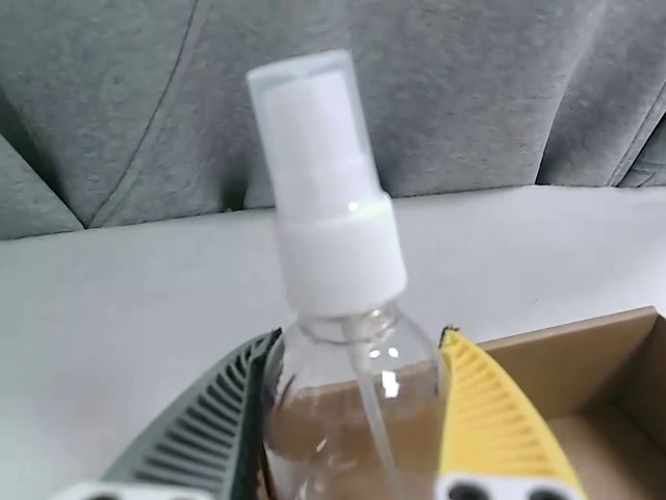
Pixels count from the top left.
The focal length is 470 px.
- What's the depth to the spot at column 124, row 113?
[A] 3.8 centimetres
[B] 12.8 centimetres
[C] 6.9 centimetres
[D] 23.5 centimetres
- [D]
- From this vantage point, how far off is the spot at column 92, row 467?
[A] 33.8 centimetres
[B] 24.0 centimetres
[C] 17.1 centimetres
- [C]
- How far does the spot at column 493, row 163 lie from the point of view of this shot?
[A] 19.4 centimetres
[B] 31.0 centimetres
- [B]
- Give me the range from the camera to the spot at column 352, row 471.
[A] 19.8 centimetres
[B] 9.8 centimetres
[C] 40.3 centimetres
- [B]
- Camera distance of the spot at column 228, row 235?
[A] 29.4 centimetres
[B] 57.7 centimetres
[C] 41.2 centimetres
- [A]
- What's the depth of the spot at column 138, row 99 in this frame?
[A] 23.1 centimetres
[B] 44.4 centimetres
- [A]
